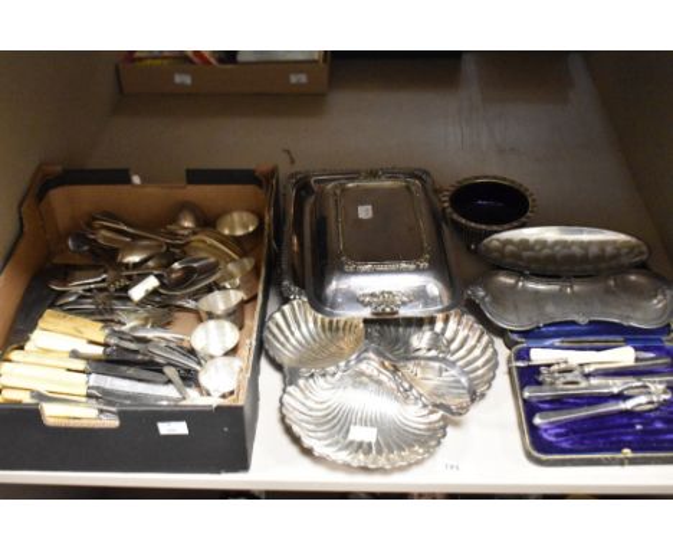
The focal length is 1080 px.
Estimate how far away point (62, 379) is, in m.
1.31
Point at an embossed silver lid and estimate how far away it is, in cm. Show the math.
Position in the image: (377, 248)
Edge pixels: (309, 199), (455, 304)
Size in pixels = √((455 − 309)² + (304 − 199)²) = 180 px
Actual size ≈ 23.2 cm
Depth = focal length × actual size / size in pixels = 1080 × 23.2 / 180 = 139.2 cm
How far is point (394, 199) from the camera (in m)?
1.46
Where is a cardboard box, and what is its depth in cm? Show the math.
Position in the image: (226, 78)
Edge pixels: (120, 78), (328, 77)
Size in pixels = √((328 − 120)² + (78 − 77)²) = 208 px
Actual size ≈ 36.3 cm
Depth = focal length × actual size / size in pixels = 1080 × 36.3 / 208 = 188.5 cm
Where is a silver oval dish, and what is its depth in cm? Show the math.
Position in the image: (564, 251)
Edge pixels: (479, 249), (647, 252)
Size in pixels = √((647 − 479)² + (252 − 249)²) = 168 px
Actual size ≈ 23.2 cm
Depth = focal length × actual size / size in pixels = 1080 × 23.2 / 168 = 149.1 cm
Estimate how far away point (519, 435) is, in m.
1.33
